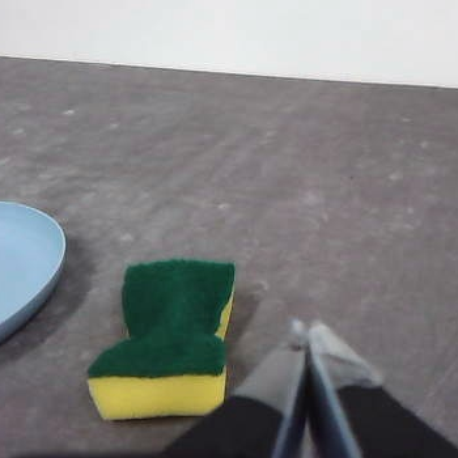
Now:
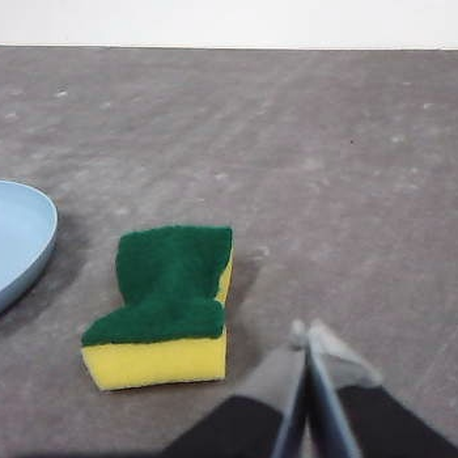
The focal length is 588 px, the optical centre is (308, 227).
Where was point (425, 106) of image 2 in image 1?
[423, 145]
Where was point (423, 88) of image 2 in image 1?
[422, 125]
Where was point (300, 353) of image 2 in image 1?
on the gripper
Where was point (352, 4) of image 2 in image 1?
[356, 38]
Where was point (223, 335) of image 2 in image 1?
[223, 372]
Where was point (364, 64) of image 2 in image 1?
[365, 98]
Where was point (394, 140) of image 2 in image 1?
[392, 178]
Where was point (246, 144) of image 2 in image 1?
[249, 174]
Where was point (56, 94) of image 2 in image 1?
[64, 112]
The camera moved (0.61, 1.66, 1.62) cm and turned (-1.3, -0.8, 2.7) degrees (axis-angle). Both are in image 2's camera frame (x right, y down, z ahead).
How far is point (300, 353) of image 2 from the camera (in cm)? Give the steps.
Same point in image 1: it moves with the camera, so can't triangulate
Estimated depth ≈ 11.3 cm
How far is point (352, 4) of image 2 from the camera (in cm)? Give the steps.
Same point in image 1: (356, 38)
Lens distortion: small
With the camera's turn undone = (356, 38) rotated by (1.3, 0.8, -2.7) degrees = (355, 21)
Disparity in y = 21 - 4 = 17 px
Pixels from centre = 21 - 227 = -206 px
Depth = (focal length × move down - pixels from centre × move ahead) / disparity = (588 × 1.66 - (-206) × 1.62) / 17 = (976.08 - (-333.72)) / 17 = 1309.8 / 17 = 77.0 cm
